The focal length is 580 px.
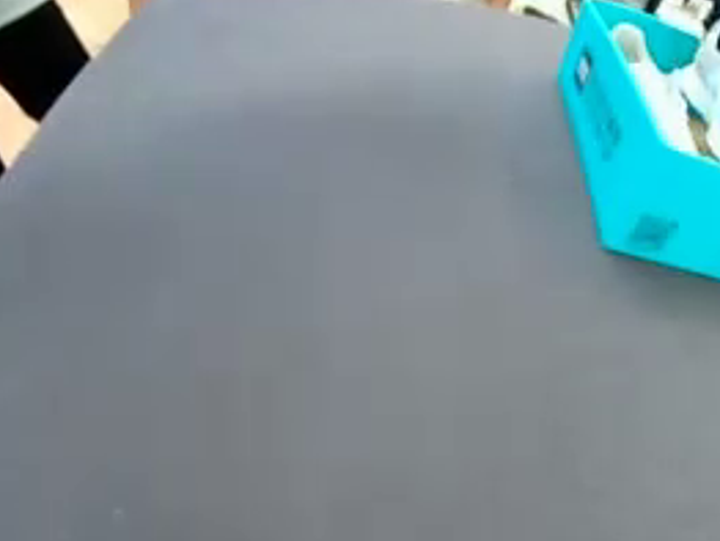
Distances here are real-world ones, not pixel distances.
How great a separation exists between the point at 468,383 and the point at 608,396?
121 millimetres

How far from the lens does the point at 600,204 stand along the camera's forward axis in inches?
22.55

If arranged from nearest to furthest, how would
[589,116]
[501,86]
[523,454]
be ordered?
[523,454]
[589,116]
[501,86]

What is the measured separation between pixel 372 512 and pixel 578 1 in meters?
1.908

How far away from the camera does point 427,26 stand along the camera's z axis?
33.42 inches

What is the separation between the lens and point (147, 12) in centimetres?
84.9

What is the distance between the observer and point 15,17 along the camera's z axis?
2.940ft

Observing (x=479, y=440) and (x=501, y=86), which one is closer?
(x=479, y=440)

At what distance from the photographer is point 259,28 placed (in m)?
0.802

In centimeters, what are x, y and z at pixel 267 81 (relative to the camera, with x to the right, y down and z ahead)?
(-11.2, -24.3, 69.8)

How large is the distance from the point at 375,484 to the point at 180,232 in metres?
0.290

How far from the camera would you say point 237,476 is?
1.206 feet

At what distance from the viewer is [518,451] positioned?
39.6cm

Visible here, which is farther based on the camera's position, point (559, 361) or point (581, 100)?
point (581, 100)

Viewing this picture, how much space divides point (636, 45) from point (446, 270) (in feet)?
1.401

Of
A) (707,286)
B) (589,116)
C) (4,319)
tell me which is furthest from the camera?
(589,116)

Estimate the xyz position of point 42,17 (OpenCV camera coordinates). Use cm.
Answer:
(-60.8, -54.9, 95.8)

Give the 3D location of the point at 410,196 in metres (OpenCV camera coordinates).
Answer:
(0.049, -0.074, 0.567)

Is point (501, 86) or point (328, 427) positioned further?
point (501, 86)

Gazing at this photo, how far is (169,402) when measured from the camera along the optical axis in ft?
1.316

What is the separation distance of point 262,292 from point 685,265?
42.1 cm

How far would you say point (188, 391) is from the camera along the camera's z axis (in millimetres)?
408

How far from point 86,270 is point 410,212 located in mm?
301
